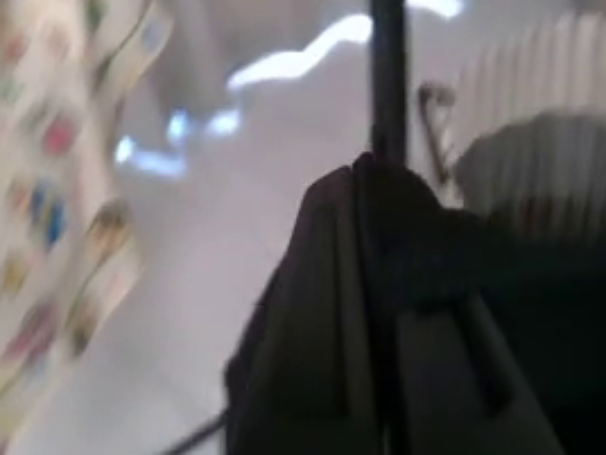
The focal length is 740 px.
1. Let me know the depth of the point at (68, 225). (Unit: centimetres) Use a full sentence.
The camera is separated from the point at (68, 225) by 56.0 centimetres.
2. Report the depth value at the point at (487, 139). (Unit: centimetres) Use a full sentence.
Looking through the camera, the point at (487, 139) is about 103.4 centimetres away.
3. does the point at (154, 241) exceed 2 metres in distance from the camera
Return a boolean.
False
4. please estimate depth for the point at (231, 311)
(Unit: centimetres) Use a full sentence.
The point at (231, 311) has a depth from the camera of 123.5 centimetres.
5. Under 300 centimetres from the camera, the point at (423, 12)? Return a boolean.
True
